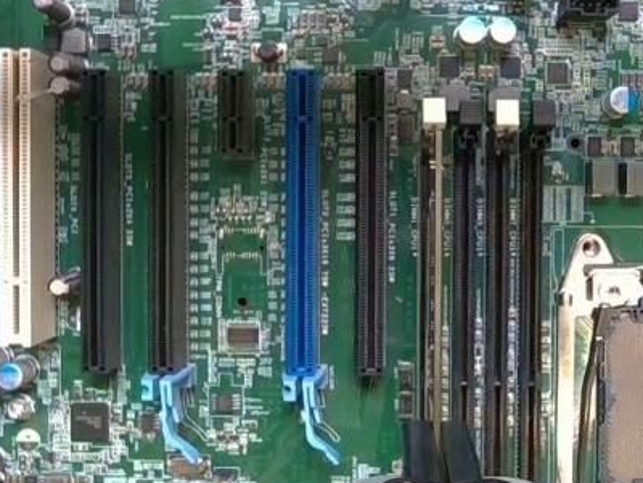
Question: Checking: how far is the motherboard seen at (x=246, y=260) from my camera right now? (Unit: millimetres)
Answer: about 200 millimetres

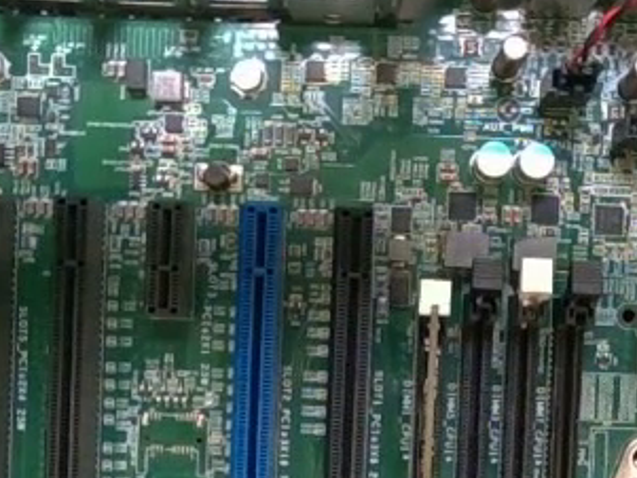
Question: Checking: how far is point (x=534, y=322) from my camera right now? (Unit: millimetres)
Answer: about 180 millimetres

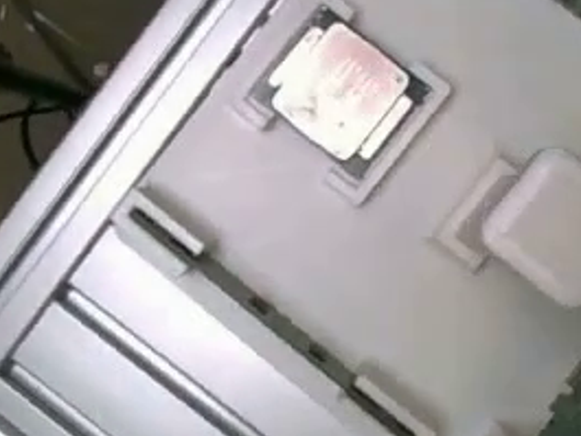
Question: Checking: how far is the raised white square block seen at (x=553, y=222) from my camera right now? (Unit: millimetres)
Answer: about 192 millimetres

